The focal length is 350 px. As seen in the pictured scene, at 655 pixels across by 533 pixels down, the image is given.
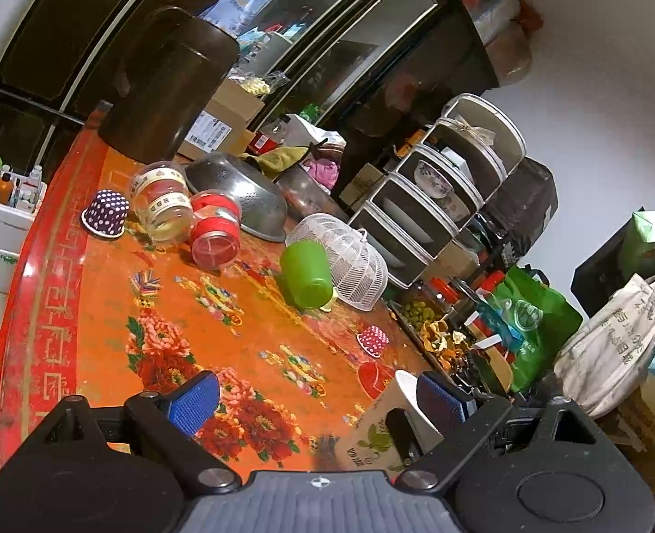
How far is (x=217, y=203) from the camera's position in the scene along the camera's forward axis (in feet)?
1.225

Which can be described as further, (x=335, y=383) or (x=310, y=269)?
(x=310, y=269)

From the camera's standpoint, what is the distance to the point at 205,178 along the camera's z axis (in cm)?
55.8

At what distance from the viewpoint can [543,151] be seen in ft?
4.732

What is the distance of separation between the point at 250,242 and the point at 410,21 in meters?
1.323

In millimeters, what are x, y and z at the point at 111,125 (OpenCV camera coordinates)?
(-348, -240, 447)

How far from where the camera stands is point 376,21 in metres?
1.142

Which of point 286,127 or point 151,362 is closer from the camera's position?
point 151,362

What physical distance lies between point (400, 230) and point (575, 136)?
139.2 centimetres

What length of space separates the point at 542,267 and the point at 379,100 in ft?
3.373

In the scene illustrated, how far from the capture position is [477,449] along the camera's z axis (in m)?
0.062

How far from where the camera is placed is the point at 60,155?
85.5 cm

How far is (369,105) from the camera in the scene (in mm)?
1390

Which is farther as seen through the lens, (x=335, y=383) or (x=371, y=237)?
(x=371, y=237)

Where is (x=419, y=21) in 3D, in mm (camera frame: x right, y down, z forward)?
(412, -1095, 1203)

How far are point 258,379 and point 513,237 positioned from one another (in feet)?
3.917

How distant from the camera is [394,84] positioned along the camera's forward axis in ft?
4.495

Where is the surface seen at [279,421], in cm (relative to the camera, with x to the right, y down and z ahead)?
(-4.0, 12.8, 26.3)

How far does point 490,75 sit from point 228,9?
148.4cm

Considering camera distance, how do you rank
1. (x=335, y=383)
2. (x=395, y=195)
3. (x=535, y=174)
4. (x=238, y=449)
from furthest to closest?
(x=535, y=174) → (x=395, y=195) → (x=335, y=383) → (x=238, y=449)

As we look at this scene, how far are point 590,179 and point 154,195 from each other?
1.754m

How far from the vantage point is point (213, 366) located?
263 mm

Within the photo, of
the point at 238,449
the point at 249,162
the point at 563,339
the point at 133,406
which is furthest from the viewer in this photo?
the point at 563,339
